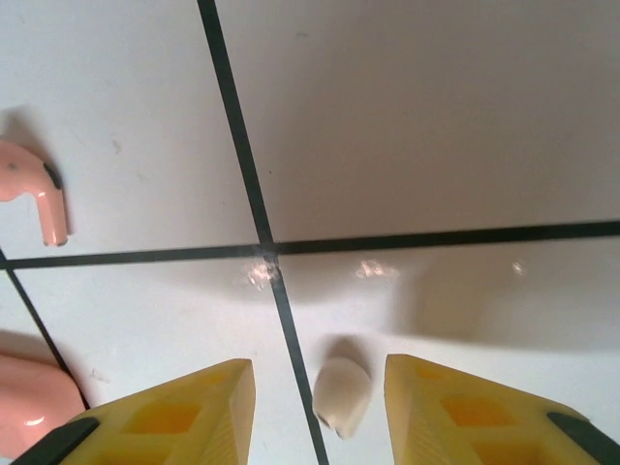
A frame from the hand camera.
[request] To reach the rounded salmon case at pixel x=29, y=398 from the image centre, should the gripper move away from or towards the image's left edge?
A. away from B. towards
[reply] B
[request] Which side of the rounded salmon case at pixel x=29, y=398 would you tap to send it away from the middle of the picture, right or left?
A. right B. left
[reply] A
